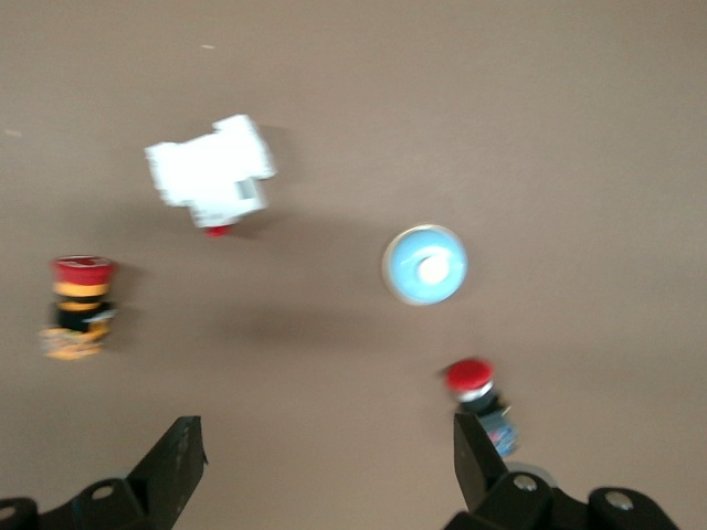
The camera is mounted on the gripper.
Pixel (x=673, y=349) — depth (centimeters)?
roughly 36.5 centimeters

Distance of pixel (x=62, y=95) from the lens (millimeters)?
roughly 327 millimeters

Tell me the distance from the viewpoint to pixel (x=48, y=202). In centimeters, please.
roughly 33.9 centimeters

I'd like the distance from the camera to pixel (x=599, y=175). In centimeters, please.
roughly 34.3 centimeters

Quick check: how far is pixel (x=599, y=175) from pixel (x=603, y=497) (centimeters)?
roughly 31.0 centimeters

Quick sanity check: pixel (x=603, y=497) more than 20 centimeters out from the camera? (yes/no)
no

